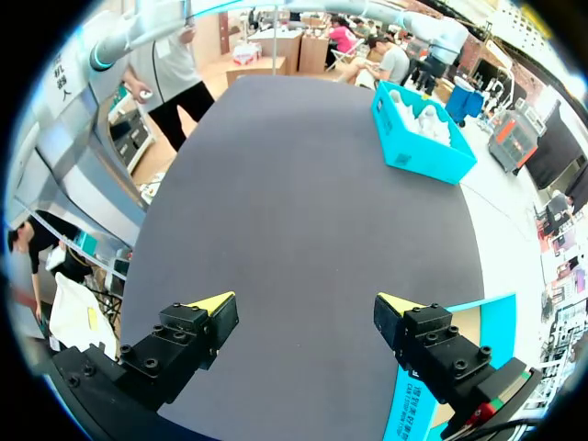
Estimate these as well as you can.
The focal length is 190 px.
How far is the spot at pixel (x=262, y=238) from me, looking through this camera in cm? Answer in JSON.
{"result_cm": 39.2}
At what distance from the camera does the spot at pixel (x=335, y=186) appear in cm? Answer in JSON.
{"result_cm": 46.7}
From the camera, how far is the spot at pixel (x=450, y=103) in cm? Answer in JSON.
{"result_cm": 233.1}
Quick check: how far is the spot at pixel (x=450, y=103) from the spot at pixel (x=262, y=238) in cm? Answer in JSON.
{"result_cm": 414.0}
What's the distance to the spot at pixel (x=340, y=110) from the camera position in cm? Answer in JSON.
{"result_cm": 63.3}
